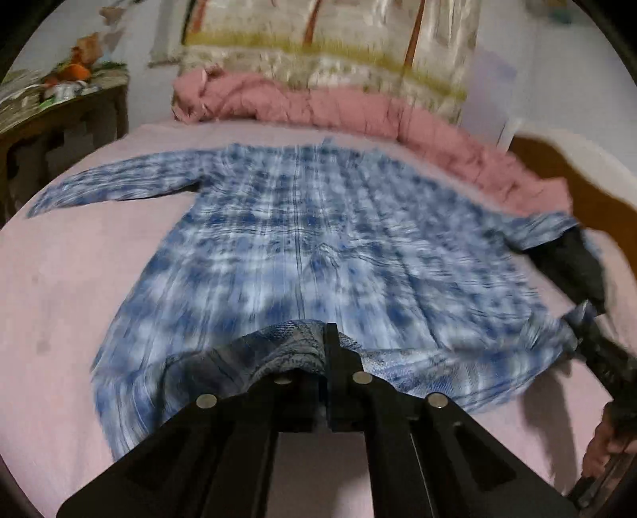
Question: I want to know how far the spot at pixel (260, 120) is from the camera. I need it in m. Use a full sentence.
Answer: The camera is separated from the spot at pixel (260, 120) by 0.765 m.

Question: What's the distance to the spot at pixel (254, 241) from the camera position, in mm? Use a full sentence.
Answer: Seen from the camera, the spot at pixel (254, 241) lies at a depth of 271 mm.

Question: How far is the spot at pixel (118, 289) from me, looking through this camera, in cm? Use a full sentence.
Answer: From where the picture was taken, the spot at pixel (118, 289) is about 17.8 cm away.

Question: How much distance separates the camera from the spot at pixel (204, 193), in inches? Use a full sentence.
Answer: Looking through the camera, the spot at pixel (204, 193) is about 12.8 in away.

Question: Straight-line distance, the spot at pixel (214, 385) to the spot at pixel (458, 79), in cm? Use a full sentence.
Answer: From the spot at pixel (214, 385) to the spot at pixel (458, 79) it is 152.4 cm.

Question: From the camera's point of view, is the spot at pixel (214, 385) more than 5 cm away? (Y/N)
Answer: Y.

